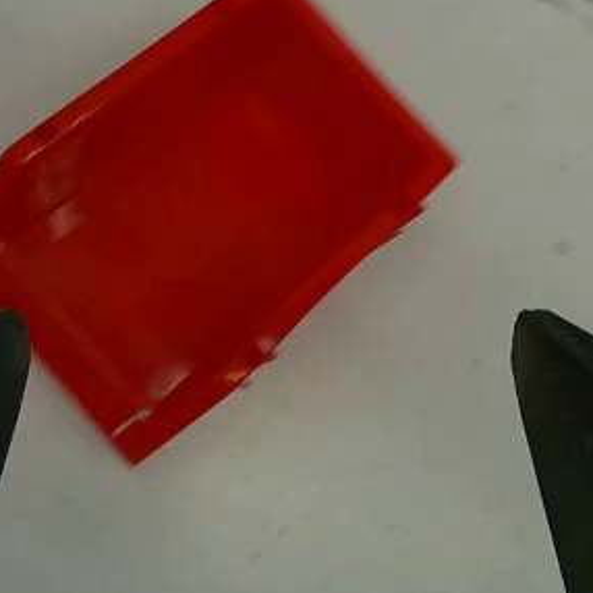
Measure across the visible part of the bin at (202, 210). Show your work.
True size ≈ 11.9 cm
Opposite edges: (93, 87), (301, 321)
Size in the image = √((301 - 93)² + (321 - 87)²) = 313 px
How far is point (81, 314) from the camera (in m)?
0.359
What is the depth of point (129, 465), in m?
0.350
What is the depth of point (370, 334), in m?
0.394
